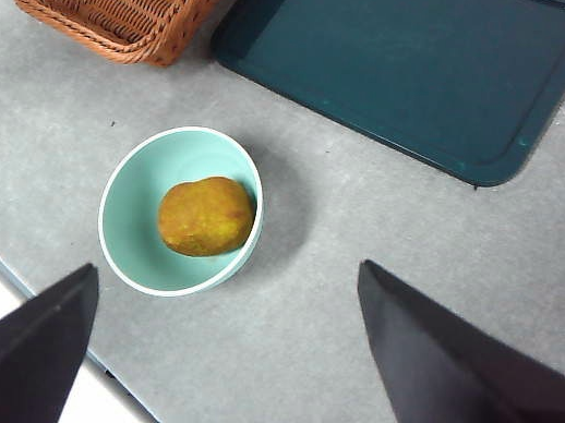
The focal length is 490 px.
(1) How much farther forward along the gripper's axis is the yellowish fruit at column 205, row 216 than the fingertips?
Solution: 8 inches
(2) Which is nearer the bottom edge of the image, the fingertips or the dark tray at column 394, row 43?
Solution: the fingertips
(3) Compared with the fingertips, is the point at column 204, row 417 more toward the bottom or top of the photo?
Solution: bottom
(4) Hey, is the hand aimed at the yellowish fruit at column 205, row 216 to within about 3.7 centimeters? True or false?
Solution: false
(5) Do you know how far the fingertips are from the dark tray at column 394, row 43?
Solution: 13 inches
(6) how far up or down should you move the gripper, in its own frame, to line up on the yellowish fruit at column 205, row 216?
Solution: down 3 inches
